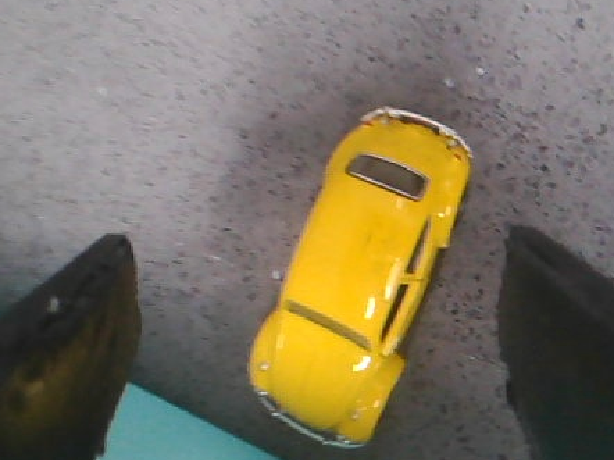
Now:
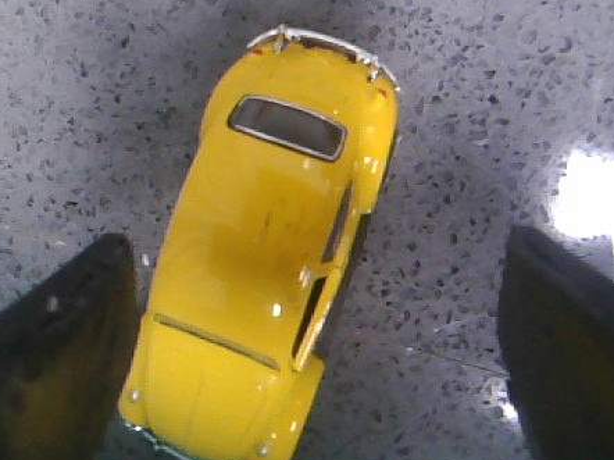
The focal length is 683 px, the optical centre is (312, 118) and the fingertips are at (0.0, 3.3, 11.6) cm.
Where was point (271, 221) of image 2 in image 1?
[371, 239]
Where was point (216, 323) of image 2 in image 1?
[327, 312]
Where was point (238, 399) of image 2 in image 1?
[338, 371]
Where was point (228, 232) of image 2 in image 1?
[339, 246]
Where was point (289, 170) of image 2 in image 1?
[386, 204]
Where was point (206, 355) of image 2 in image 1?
[318, 336]
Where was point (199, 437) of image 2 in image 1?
[308, 401]
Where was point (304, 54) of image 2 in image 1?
[402, 127]
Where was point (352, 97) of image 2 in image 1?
[435, 159]
